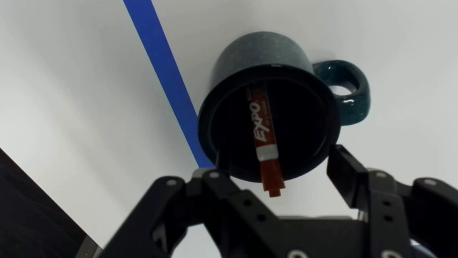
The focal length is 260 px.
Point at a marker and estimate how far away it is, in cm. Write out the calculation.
Location: (265, 139)
Opposite edges: (254, 143), (275, 139)
Apparent size = √((275 − 254)² + (143 − 139)²) = 21 px
Physical size ≈ 1.7 cm
Distance = focal length × physical size ÷ apparent size = 260 × 1.7 ÷ 21 = 21.0 cm
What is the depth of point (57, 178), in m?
0.360
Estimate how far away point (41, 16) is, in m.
0.237
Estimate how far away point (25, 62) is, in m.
0.264
